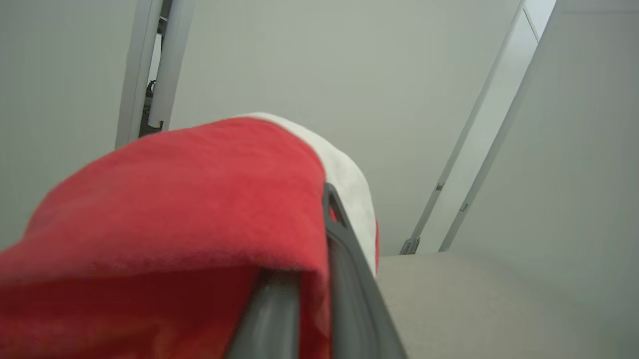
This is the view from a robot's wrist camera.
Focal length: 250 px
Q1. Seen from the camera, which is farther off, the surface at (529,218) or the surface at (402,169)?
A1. the surface at (402,169)

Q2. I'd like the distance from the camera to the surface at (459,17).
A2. approximately 0.769 m

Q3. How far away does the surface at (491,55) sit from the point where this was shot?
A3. approximately 0.977 m

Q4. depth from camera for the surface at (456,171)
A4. approximately 1.021 m

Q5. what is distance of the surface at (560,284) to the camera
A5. approximately 0.659 m

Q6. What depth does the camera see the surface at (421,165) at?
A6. approximately 1.015 m

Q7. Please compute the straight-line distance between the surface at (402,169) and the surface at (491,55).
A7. approximately 0.613 m

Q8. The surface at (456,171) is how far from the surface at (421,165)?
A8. approximately 0.156 m

